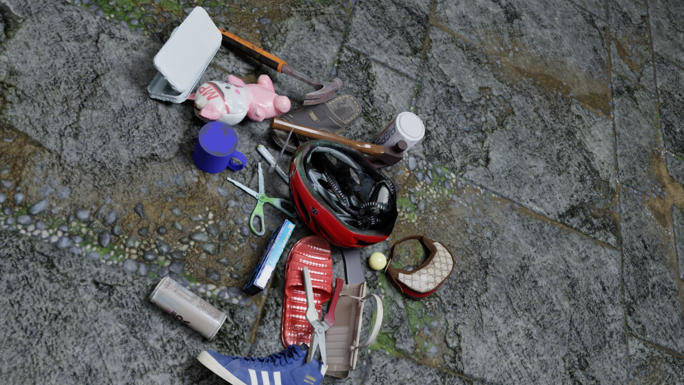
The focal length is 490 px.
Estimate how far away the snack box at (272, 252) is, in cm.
98.2
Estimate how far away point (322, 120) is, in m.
1.127
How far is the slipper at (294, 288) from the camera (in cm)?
100.4
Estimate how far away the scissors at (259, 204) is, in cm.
106.7
